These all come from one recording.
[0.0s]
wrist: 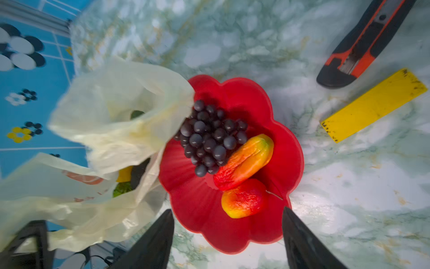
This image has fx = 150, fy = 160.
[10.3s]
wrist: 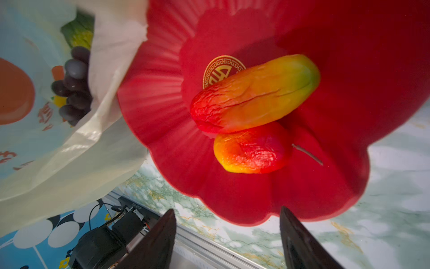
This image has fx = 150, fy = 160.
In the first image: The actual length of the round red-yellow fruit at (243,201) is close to 72 millimeters.
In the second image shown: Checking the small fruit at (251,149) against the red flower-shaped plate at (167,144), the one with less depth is the small fruit.
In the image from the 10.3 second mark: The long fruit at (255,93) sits 106 millimeters from the camera.
